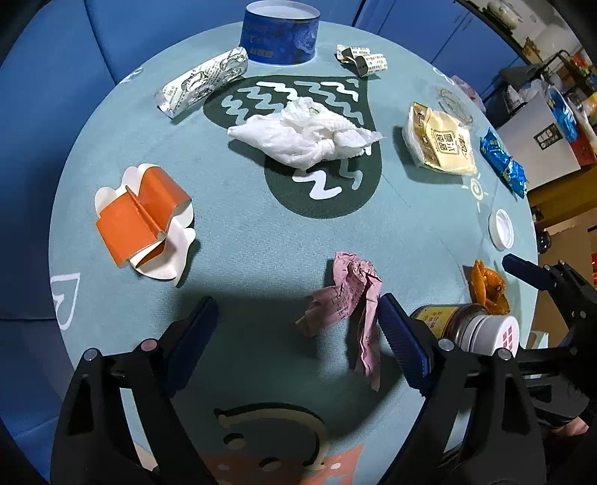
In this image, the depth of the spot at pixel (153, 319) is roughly 10.9 centimeters.
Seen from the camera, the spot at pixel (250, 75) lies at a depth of 16.4 centimeters.
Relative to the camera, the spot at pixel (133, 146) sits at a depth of 13.1 centimeters.
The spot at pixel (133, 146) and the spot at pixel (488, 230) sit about 31.9 centimeters from each other.
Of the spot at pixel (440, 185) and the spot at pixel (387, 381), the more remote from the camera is the spot at pixel (440, 185).
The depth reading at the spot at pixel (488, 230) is 16.9 centimeters.
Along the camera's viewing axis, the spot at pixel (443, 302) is 14.1 centimeters out.
